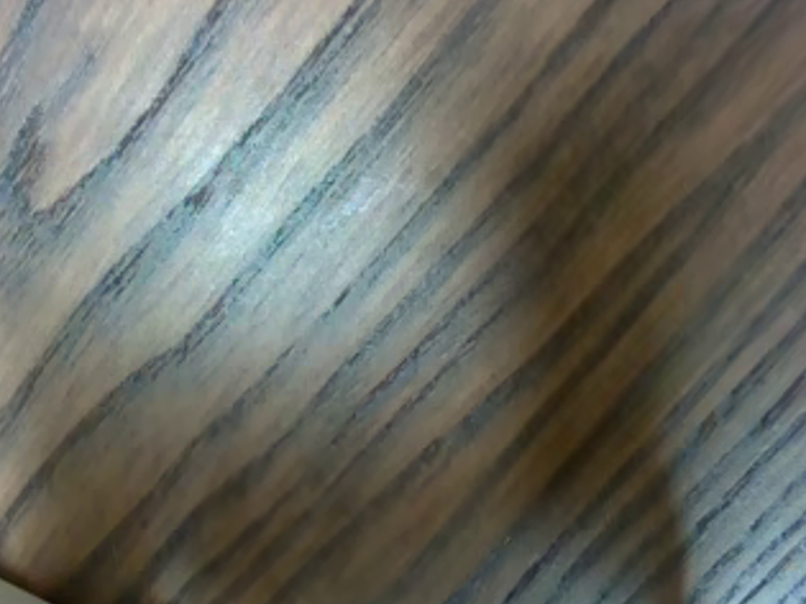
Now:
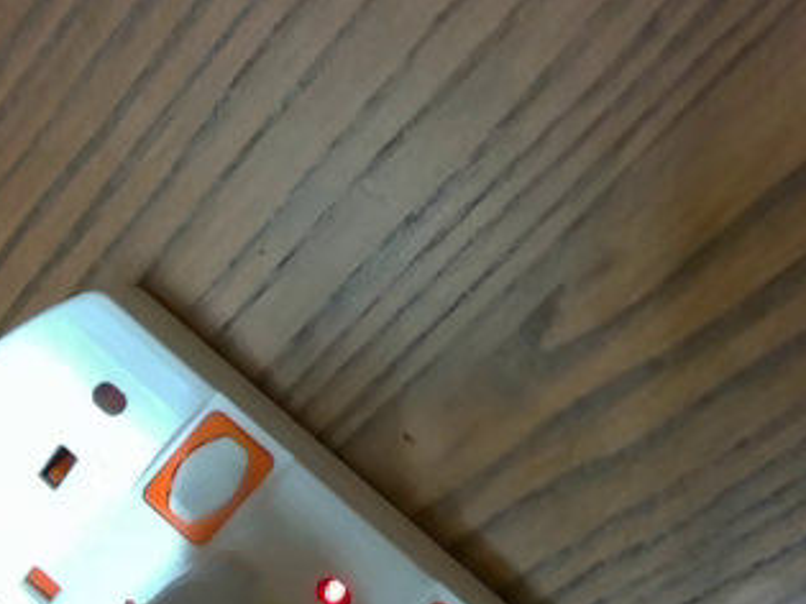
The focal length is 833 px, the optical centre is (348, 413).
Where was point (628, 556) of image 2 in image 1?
[233, 491]
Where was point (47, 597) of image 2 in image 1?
out of view
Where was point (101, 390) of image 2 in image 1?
out of view
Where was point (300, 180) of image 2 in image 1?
out of view
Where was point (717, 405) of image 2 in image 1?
[295, 246]
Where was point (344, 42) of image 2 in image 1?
out of view
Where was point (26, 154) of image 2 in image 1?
out of view
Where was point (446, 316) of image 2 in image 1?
out of view
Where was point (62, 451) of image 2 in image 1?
out of view
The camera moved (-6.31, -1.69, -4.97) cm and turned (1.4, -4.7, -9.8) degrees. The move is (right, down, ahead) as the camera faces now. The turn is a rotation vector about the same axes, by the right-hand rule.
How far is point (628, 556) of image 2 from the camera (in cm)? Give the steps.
Same point in image 1: (233, 491)
Lens distortion: small
Corrected for the turn = (233, 491) rotated by (-1.4, 4.7, 9.8) degrees = (288, 496)
Parallax in x = 288 - 628 = -340 px
Pixels from centre = 288 - 348 = -60 px
Depth = (focal length · move right - pixels from centre · move ahead) / parallax = (833 · (-6.31) - (-60) · (-4.97)) / (-340) = (-5256.23 - 298.2) / (-340) = -5554.43 / (-340) = 16.3 cm
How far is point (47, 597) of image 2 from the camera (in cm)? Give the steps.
Same point in image 1: out of view, so can't triangulate
Depth by eye ≈ 16.4 cm
